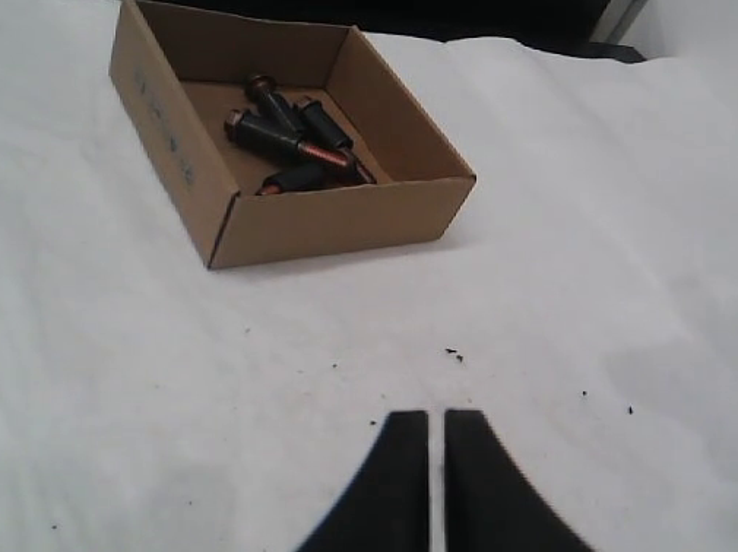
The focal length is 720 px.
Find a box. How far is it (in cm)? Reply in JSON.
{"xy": [196, 162], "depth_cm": 33.4}
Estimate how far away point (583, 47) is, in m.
0.826
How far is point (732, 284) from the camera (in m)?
0.558
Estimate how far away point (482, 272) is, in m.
0.433
